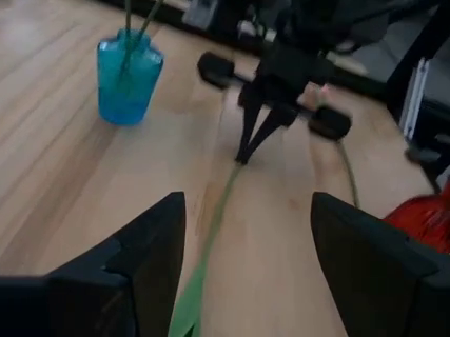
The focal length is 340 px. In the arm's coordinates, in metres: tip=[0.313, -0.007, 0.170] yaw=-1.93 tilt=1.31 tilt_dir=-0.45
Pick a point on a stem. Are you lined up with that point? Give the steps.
Stem: pixel (217, 216)
Spot straight below the gripper: below the picture
Gap right in the picture ≈ 0.041 m
Gap up in the picture ≈ 0.155 m
Picture right, in the arm's axes = (cos(yaw), sin(yaw)) = (cos(-1.93), sin(-1.93)) = (-0.352, -0.936)
Picture up, in the arm's axes = (-sin(yaw), cos(yaw)) = (0.936, -0.352)
Move = gap right × picture right + gap up × picture up = 0.041 × (-0.352, -0.936) + 0.155 × (0.936, -0.352) = (0.131, -0.093) m
Goal = tip + move = (0.313, -0.007) + (0.131, -0.093) = (0.444, -0.100) m
Length of the move = √(0.131² + (-0.093)²) = 0.161 m
Lined up (within 0.02 m)? 0.161 ≥ 0.02, so no
